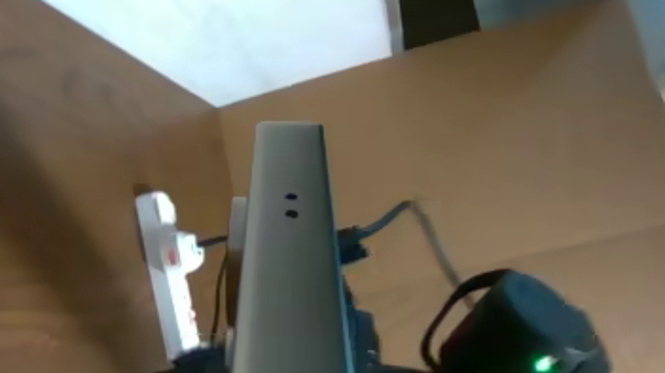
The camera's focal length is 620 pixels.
- Is the socket at pixel x=171, y=260 in front of the phone at pixel x=292, y=305, as seen from the camera?
- no
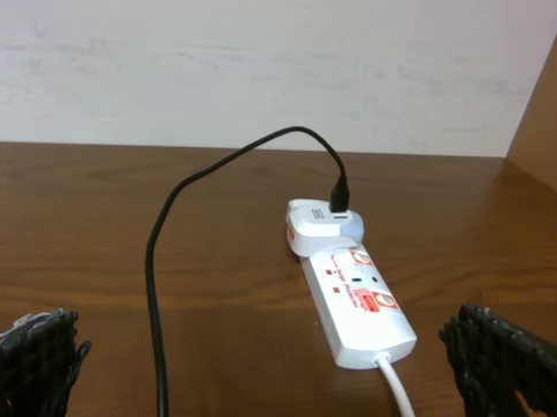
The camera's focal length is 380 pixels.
- Is the socket at pixel x=361, y=298 in front of the spot at x=429, y=137, as seen from the camera?
- yes
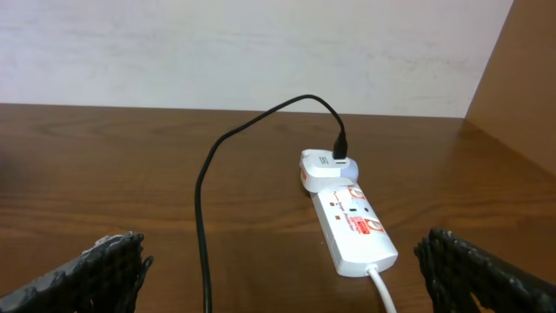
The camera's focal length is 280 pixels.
- Is the socket at pixel x=353, y=221 in front of the brown panel at pixel x=521, y=78, as seen from the camera?
- yes
